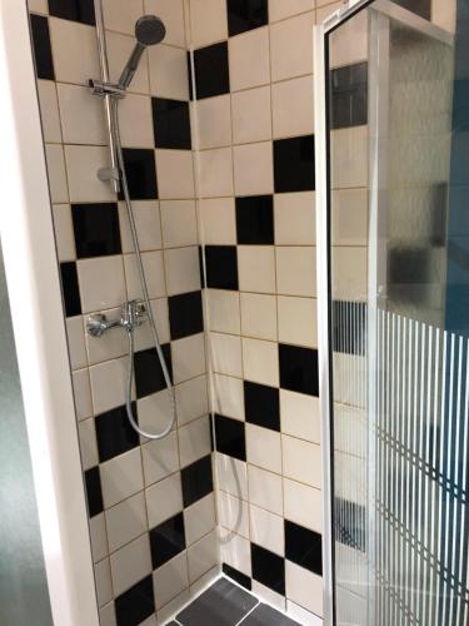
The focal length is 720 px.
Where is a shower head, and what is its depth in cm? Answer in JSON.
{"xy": [143, 40], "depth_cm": 181.0}
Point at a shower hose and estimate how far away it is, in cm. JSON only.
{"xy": [145, 298], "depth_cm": 206.8}
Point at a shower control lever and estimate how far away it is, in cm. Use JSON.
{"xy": [124, 322], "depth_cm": 201.8}
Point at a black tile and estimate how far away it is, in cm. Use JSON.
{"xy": [349, 95], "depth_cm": 162.3}
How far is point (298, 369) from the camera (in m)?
2.102
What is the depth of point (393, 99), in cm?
153.9
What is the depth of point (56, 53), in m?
1.827
